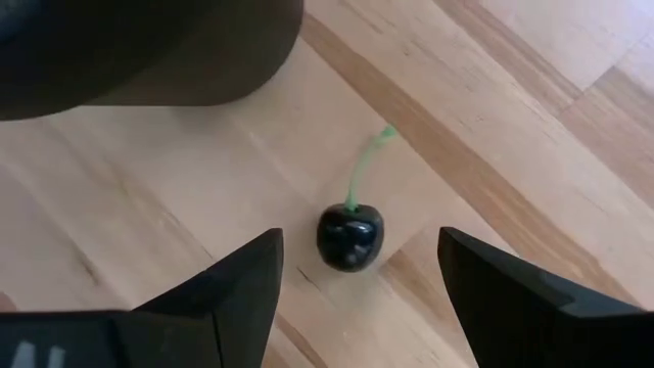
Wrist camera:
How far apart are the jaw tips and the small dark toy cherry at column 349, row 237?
6 mm
